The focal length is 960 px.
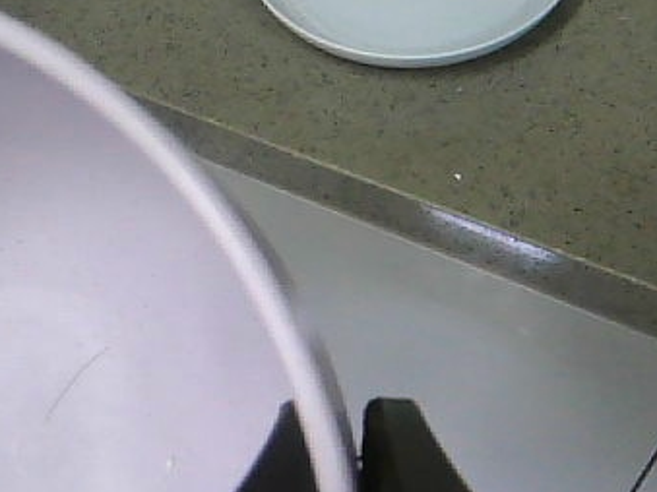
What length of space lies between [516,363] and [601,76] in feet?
0.67

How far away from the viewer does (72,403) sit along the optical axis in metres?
0.16

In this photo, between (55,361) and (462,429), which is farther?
(462,429)

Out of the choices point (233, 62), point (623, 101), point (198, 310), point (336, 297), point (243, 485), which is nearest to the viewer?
point (243, 485)

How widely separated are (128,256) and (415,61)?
0.45 meters

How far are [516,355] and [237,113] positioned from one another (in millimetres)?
250

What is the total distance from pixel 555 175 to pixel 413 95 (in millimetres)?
102

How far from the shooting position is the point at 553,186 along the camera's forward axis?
1.791 ft

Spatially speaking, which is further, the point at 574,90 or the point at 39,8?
the point at 39,8

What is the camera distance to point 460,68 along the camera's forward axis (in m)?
0.60

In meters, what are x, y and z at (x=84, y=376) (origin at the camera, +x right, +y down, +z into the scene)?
(-0.041, 0.022, 0.162)

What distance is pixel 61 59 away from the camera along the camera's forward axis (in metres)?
0.12

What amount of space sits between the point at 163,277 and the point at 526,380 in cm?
55.9

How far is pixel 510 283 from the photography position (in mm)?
581

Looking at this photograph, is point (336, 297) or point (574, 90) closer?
point (574, 90)

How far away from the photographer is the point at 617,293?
528 mm

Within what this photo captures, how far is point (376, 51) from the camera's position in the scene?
0.60 metres

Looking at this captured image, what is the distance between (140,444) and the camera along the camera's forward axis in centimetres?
15.8

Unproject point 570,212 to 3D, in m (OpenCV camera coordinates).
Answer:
(0.137, -0.019, 0.536)

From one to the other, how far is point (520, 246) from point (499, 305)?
8.2cm

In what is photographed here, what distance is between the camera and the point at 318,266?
68.4 centimetres

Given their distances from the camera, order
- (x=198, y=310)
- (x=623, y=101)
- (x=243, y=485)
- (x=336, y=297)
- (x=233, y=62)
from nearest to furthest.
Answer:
(x=243, y=485) < (x=198, y=310) < (x=623, y=101) < (x=233, y=62) < (x=336, y=297)

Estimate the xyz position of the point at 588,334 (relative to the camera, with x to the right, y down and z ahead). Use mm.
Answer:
(160, 54, 585)
